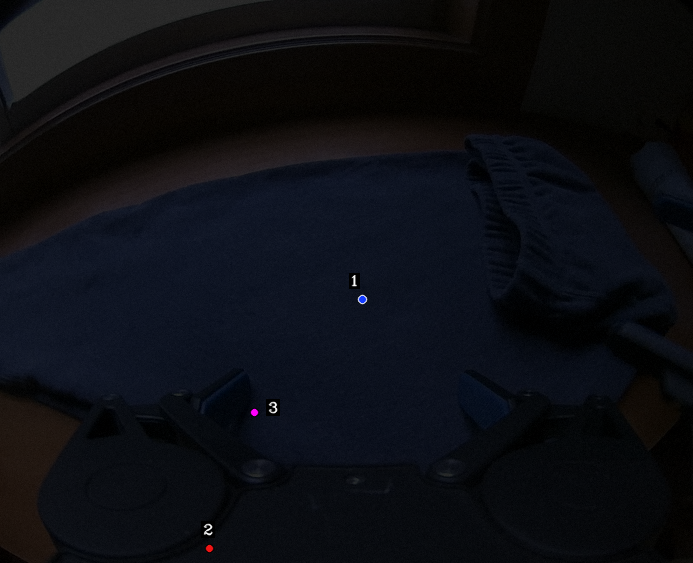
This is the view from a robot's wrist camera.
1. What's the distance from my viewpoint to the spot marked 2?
3.4cm
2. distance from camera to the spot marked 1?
16.8cm
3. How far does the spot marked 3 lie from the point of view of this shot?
13.3cm
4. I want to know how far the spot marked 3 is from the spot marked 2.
10.2cm
